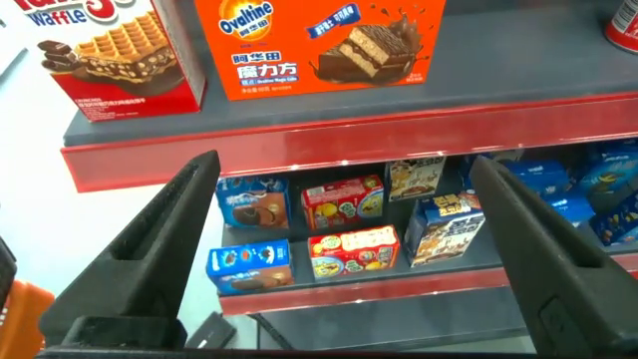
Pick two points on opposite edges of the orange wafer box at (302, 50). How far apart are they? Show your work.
Real size ~ 18.7 cm
Endpoints: (211, 50), (433, 50)
Size in pixels = 433 - 211 = 222 px
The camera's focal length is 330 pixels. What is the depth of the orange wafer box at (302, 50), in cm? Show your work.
Distance = focal length * real size / size in pixels = 330 * 18.7 / 222 = 27.8 cm
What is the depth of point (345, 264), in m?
0.61
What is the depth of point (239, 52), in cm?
26.9
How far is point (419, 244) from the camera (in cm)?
57.3
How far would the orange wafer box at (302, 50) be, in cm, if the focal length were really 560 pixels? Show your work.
Distance = focal length * real size / size in pixels = 560 * 18.7 / 222 = 47.2 cm
